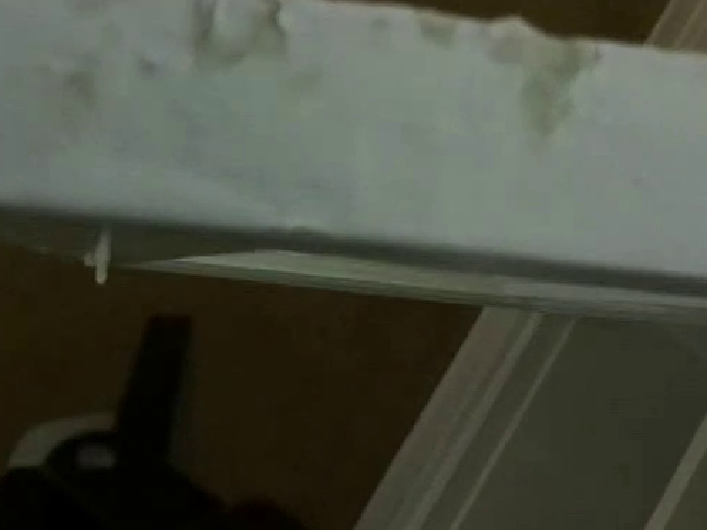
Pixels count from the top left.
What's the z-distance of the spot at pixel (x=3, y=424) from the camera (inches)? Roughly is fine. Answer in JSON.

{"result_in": 40}

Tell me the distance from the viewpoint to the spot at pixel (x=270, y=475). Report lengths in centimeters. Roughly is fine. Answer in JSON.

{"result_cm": 107}

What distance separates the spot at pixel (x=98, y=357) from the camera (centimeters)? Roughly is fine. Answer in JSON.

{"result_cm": 103}

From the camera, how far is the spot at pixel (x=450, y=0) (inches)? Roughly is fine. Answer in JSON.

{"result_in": 44}

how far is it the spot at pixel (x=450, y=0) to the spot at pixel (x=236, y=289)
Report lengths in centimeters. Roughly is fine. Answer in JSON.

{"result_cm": 39}

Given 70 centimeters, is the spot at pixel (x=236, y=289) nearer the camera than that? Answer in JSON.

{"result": false}

